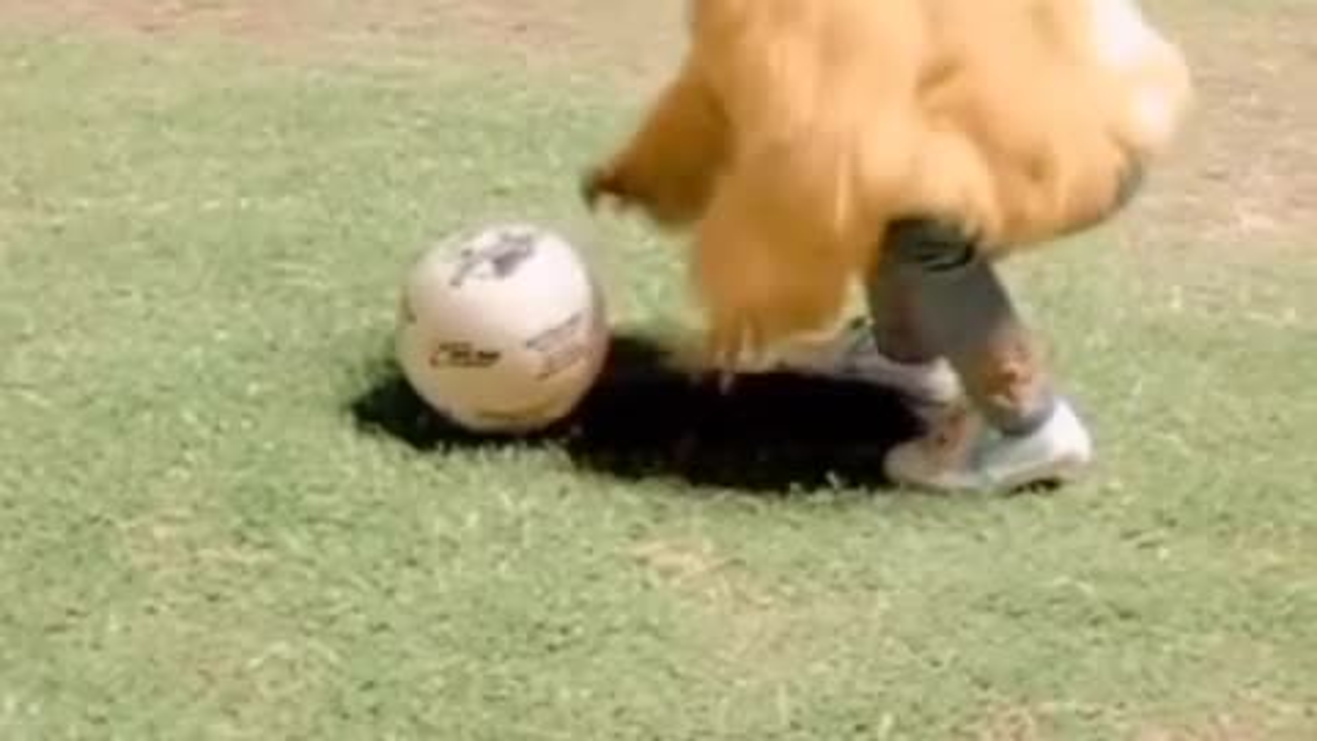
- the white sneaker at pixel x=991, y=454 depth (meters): 4.926
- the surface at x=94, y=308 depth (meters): 5.323
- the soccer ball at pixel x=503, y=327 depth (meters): 4.840
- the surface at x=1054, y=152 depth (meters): 4.742
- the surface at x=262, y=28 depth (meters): 6.556
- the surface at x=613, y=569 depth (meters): 4.727
